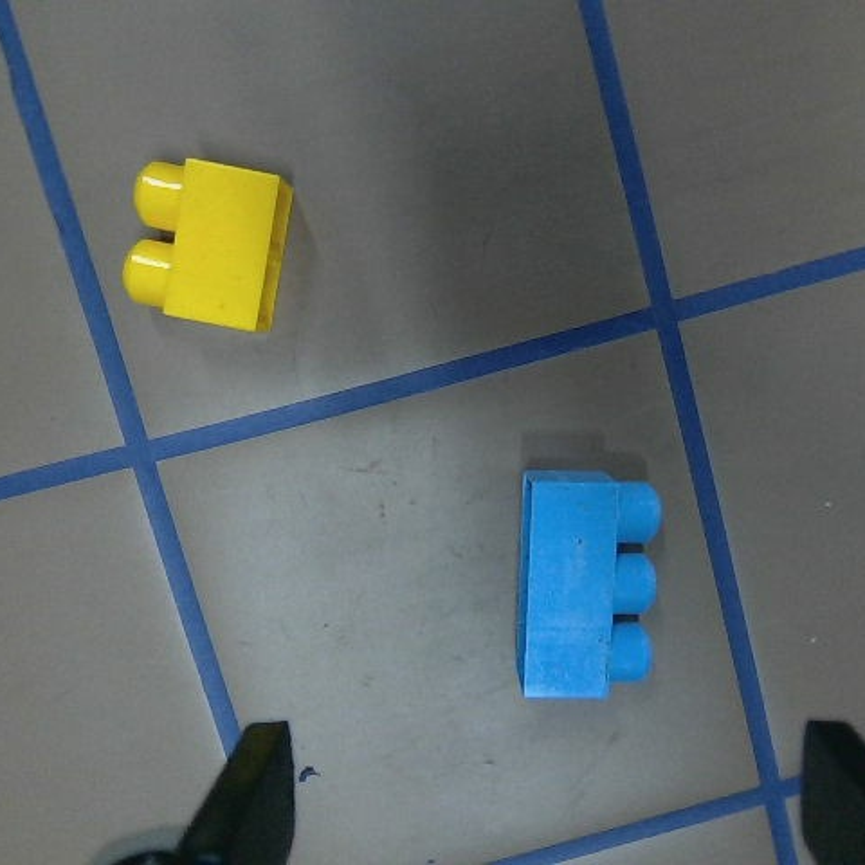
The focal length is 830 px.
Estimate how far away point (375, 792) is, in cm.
36.3
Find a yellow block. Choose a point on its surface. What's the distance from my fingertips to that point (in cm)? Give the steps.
Where the fingertips would meet: pixel (552, 734), depth ≈ 16.0 cm
Yellow block: pixel (224, 211), depth ≈ 31.6 cm
Ahead = object depth − fingertip depth = 31.6 − 16.0 = 15.6 cm
Right of the fingertips ≈ -11.3 cm
Down from the fingertips ≈ -14.2 cm
Distance = √(ahead² + right² + down²) = √(15.6² + (-11.3)² + (-14.2)²) = 23.9 cm
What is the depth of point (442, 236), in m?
0.335
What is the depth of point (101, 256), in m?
0.327
